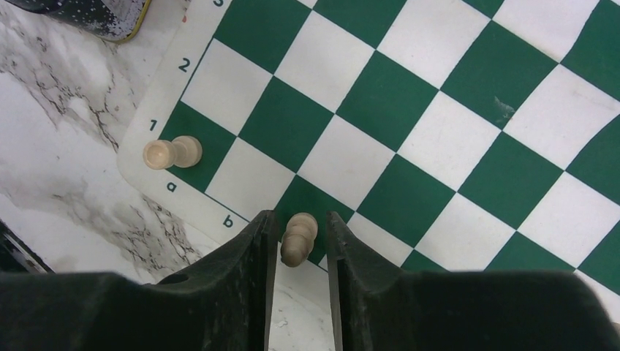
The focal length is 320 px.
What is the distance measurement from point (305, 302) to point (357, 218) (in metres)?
0.058

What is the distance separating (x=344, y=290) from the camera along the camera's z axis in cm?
6.9

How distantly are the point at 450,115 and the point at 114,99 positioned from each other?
0.584ft

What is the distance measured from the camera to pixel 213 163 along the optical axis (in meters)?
0.172

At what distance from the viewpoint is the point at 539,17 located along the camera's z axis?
14.6cm

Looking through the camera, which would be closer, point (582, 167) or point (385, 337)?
point (385, 337)

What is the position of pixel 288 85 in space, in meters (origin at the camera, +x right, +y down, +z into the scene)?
(-0.012, -0.047, 0.161)

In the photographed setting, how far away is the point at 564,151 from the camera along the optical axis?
0.153 m

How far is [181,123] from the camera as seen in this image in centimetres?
17.0

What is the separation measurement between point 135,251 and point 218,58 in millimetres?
121

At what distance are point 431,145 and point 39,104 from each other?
0.710ft

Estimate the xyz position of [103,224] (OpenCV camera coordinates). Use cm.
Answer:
(-12.3, 2.8, 18.5)

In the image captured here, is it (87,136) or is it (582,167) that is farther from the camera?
(87,136)

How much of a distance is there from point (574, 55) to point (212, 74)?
0.574ft

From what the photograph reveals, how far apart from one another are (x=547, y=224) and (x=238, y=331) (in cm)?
16.1

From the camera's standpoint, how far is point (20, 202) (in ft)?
0.618

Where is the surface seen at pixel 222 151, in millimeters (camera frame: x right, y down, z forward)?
(-48, -14, 170)

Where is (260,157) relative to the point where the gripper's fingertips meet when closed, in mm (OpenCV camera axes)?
(-22, -29, 19)

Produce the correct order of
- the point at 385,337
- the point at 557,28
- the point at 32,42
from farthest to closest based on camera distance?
the point at 32,42 > the point at 557,28 > the point at 385,337

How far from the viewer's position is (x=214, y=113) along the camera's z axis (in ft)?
0.550

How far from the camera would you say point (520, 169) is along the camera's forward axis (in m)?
0.157

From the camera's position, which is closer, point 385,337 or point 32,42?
point 385,337

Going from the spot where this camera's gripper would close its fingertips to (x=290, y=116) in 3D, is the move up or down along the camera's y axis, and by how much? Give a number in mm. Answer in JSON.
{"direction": "up", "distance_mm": 50}

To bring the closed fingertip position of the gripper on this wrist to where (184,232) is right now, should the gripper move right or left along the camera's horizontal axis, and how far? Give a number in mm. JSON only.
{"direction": "left", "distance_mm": 67}

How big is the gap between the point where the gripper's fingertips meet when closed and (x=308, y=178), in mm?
26

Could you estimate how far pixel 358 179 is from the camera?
16.5cm

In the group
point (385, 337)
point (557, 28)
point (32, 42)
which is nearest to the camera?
point (385, 337)
